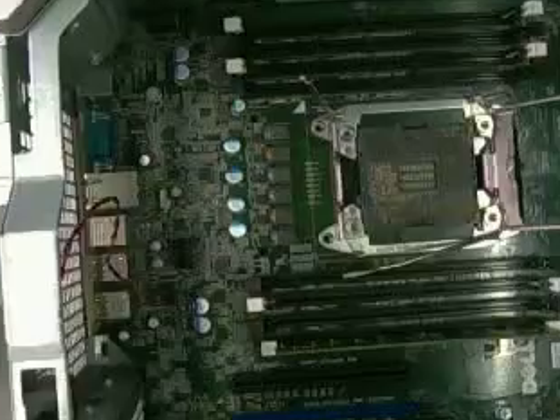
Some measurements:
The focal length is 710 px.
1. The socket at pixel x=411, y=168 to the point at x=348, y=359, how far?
about 10.1 cm
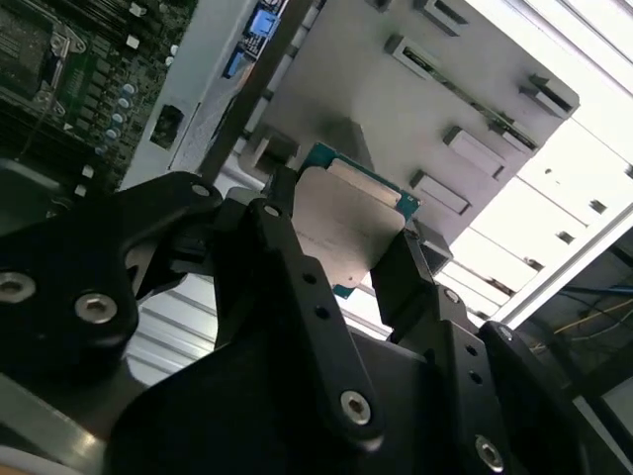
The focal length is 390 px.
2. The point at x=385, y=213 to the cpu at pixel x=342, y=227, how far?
about 1.6 cm
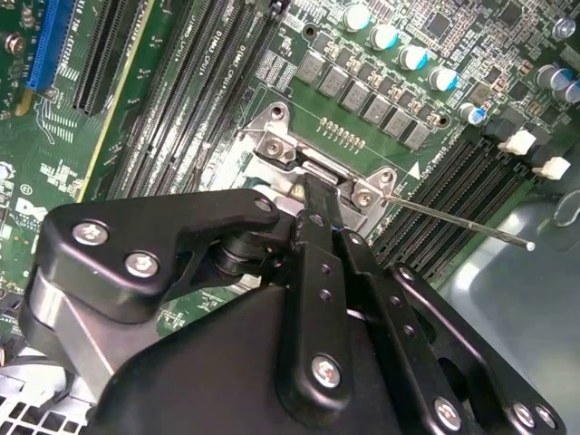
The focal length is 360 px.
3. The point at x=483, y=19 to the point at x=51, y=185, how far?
about 19.6 cm
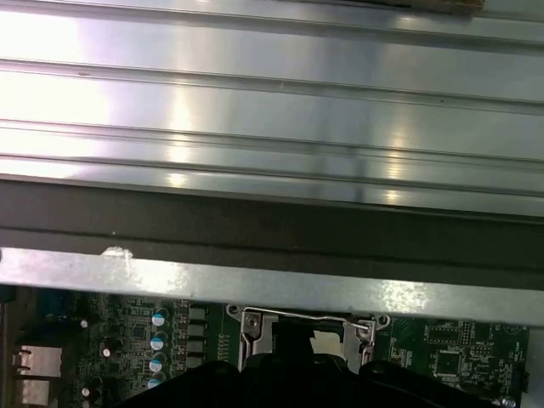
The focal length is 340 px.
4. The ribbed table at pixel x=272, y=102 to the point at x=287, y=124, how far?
about 1.9 cm
